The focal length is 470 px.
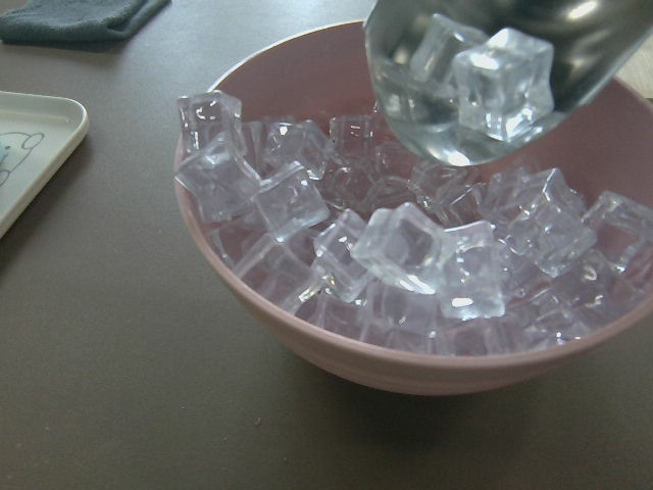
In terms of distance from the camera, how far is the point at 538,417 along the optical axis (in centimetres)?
21.6

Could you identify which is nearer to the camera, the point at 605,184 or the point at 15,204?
the point at 605,184

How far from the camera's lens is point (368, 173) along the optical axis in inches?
9.64

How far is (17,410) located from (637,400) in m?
0.289

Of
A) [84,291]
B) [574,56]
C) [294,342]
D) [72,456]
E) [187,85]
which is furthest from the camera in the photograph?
[187,85]

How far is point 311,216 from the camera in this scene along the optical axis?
0.596ft

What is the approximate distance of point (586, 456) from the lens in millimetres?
204

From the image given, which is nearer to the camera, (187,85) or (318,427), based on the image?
(318,427)

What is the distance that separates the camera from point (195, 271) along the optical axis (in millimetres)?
271

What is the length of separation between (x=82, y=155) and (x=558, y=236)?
31.0 centimetres

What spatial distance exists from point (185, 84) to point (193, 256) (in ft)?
0.597

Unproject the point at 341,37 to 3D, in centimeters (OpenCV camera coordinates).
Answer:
(0.7, -11.0, 24.7)

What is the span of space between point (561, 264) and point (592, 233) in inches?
0.72

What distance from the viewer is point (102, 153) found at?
33.6 cm

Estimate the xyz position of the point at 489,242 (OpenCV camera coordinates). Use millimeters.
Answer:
(59, -2, 174)

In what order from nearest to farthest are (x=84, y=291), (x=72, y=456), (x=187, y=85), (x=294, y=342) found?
(x=294, y=342)
(x=72, y=456)
(x=84, y=291)
(x=187, y=85)

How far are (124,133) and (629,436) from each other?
1.174 ft

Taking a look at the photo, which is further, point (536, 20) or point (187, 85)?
point (187, 85)

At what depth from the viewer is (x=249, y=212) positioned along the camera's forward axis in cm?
17.8

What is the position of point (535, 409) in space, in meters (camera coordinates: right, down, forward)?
(0.096, 0.074, 0.218)

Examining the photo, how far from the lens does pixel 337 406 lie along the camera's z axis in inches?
8.67

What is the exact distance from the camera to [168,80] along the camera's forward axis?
0.393 m

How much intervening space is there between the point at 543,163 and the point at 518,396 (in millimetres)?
118
